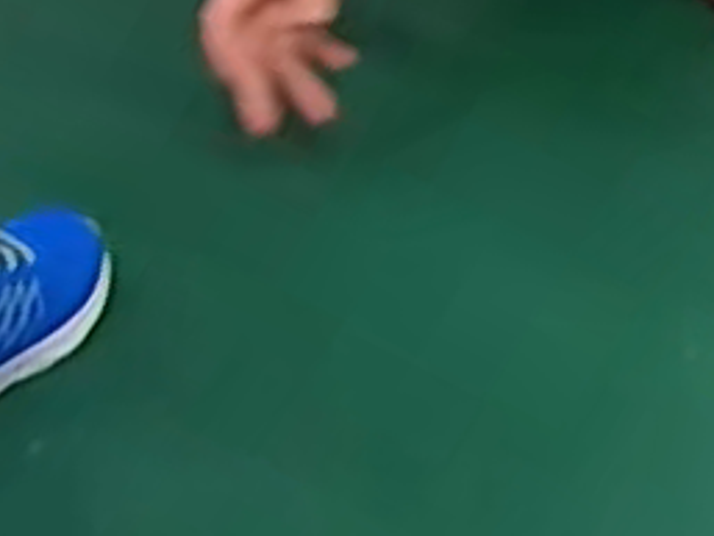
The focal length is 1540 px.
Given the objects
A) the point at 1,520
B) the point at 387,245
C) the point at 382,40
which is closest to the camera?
the point at 1,520

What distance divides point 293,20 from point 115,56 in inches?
27.56

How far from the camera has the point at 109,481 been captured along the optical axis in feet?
2.51

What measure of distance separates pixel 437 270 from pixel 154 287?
0.15m

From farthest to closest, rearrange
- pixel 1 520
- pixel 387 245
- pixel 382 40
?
1. pixel 382 40
2. pixel 387 245
3. pixel 1 520

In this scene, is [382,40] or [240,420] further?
[382,40]

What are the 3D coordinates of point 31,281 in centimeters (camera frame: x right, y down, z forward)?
(-16.6, 0.6, 84.0)

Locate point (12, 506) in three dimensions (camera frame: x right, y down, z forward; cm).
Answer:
(-15.9, 11.1, 76.9)

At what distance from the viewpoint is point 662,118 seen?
1205mm

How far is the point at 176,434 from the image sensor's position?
77.1 cm

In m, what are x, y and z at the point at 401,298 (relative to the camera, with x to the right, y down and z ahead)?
(0.024, 0.016, 0.838)

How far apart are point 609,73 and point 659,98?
0.05 metres

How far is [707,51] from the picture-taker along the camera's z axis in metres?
1.22

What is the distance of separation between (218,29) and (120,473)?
11.37 inches

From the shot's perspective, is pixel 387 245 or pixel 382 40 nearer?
pixel 387 245

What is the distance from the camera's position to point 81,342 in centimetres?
86.1

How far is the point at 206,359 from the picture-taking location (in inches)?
30.80

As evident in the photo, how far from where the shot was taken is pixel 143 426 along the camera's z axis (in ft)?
2.55

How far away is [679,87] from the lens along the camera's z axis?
4.001 ft

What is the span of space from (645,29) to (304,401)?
1.849 feet

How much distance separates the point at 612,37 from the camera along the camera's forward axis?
123.4cm
